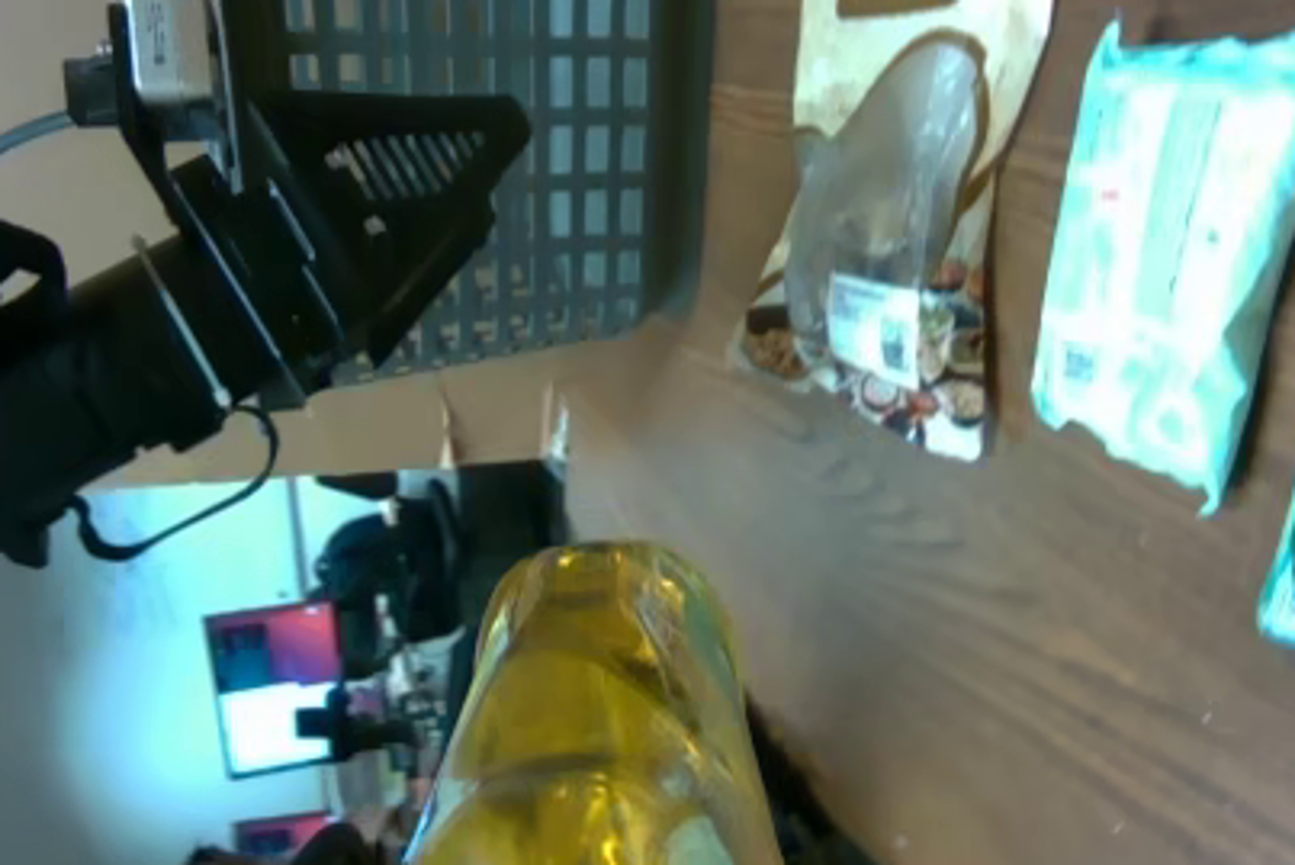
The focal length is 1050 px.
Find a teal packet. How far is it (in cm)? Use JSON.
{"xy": [1203, 117], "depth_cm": 27.3}
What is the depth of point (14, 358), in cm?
30.6
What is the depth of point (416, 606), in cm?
368.8
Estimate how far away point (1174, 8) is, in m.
0.308
